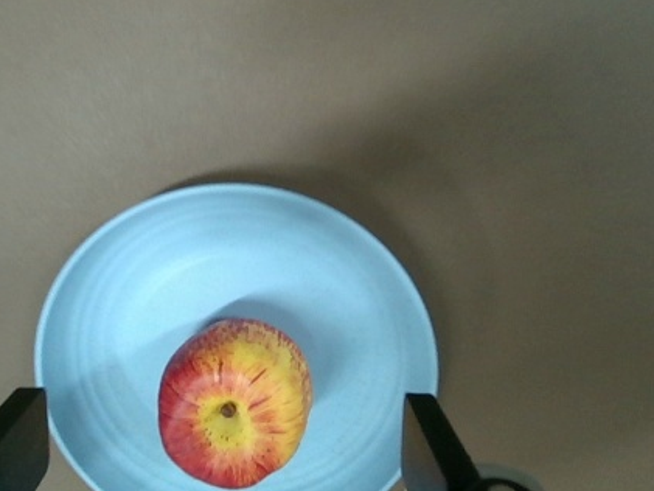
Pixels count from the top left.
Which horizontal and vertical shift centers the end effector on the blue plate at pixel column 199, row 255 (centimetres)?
left by 2.2, then up by 2.3

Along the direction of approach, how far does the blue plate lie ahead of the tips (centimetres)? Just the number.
13.6

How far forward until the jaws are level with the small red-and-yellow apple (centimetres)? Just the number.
9.0

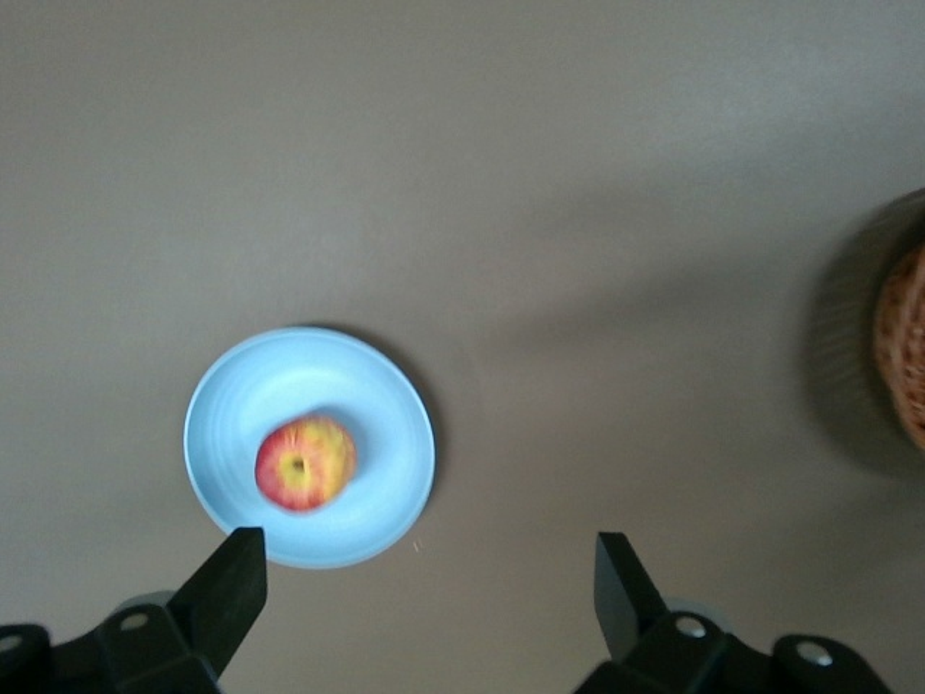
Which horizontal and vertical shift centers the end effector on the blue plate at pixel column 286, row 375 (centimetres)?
left by 13.3, then up by 2.0

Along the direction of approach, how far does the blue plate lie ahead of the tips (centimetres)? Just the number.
28.4

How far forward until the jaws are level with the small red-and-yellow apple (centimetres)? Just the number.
23.5

